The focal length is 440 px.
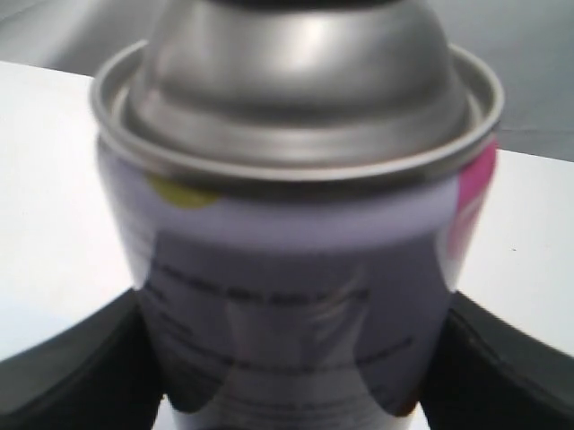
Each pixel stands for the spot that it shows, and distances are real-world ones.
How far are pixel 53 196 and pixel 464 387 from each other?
31.2 cm

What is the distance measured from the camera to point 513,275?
0.25 m

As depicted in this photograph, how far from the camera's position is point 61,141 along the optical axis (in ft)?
1.29

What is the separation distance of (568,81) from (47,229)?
62.3cm

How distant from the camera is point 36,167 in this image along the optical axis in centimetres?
35.5

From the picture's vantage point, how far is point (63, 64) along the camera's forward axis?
86.5 centimetres

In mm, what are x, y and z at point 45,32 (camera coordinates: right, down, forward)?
(-456, -311, 844)

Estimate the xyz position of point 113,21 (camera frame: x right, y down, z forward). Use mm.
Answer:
(-299, -303, 772)

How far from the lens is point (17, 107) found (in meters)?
0.46

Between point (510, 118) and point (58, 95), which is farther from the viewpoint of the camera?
point (510, 118)

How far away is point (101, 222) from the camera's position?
0.970 ft

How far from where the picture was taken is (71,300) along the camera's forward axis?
9.41 inches

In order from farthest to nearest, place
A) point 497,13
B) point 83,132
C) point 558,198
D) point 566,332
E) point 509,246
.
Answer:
point 497,13, point 83,132, point 558,198, point 509,246, point 566,332

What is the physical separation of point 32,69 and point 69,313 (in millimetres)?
439

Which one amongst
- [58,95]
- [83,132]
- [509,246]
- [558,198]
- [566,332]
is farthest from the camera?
[58,95]

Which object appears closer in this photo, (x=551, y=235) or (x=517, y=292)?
(x=517, y=292)

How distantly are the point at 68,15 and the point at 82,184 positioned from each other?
0.62 metres

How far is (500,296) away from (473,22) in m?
0.46

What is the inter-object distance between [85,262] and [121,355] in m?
0.20

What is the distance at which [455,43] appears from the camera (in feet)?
1.98

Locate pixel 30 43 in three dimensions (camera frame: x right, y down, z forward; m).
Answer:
(-0.498, -0.299, 0.870)

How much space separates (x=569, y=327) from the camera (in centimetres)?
22.4

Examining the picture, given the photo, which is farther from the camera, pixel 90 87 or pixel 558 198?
pixel 90 87
